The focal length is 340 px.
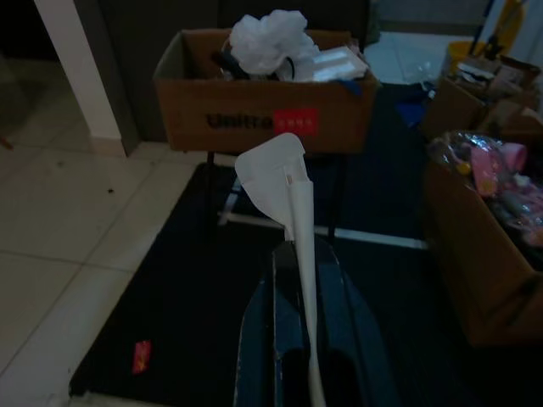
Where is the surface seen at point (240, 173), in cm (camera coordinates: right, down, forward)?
(-1.3, -1.1, 14.6)

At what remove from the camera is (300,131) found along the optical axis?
765 mm

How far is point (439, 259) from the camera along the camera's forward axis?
980mm

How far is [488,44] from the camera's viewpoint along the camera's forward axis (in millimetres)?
1370

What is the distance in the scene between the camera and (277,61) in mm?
686

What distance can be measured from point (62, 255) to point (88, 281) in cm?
14.9

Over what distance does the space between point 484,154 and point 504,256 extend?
9.73 inches

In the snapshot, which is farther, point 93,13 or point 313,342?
point 93,13

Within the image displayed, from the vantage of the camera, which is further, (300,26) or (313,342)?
(300,26)

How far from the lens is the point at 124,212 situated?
121.6cm

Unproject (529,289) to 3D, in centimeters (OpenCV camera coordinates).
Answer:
(48.3, 16.9, 65.3)

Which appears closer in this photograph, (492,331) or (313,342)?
(313,342)

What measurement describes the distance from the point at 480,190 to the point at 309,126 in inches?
16.57

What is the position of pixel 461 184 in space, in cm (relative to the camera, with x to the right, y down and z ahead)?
(45.9, -3.7, 83.9)

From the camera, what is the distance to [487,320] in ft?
2.52

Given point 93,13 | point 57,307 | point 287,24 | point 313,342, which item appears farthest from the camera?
point 93,13

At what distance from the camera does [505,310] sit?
70.2 centimetres

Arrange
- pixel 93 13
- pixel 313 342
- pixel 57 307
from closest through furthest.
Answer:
1. pixel 313 342
2. pixel 57 307
3. pixel 93 13

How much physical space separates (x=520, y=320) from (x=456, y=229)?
253mm

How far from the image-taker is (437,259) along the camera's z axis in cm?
100.4

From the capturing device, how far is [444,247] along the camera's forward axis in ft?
3.11

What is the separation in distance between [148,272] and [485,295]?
2.845 ft

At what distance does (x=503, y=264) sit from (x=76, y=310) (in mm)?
1034
